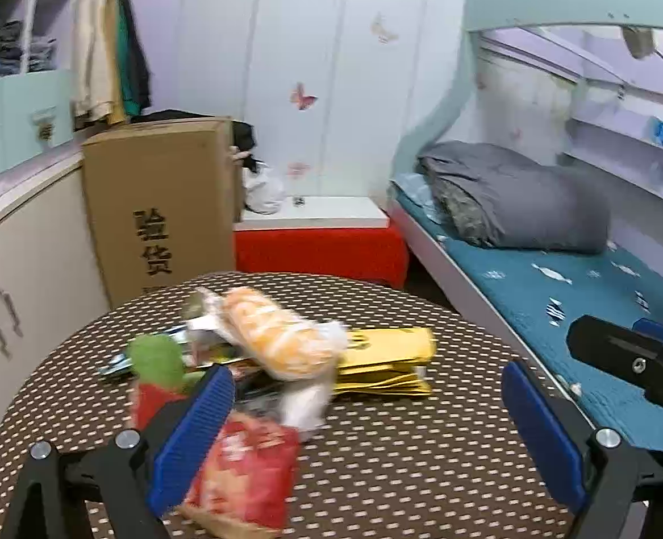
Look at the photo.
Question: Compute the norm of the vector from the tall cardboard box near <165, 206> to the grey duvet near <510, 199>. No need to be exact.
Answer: From the tall cardboard box near <165, 206> to the grey duvet near <510, 199> it is 123 centimeters.

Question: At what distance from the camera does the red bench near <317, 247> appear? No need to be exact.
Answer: Seen from the camera, the red bench near <317, 247> lies at a depth of 150 centimeters.

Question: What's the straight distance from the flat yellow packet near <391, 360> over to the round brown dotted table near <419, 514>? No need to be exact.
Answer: In the real scene, the flat yellow packet near <391, 360> and the round brown dotted table near <419, 514> are separated by 13 centimeters, point to point.

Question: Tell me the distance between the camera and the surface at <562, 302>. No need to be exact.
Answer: Seen from the camera, the surface at <562, 302> lies at a depth of 97 centimeters.

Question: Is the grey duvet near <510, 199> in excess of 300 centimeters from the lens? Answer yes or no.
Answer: no

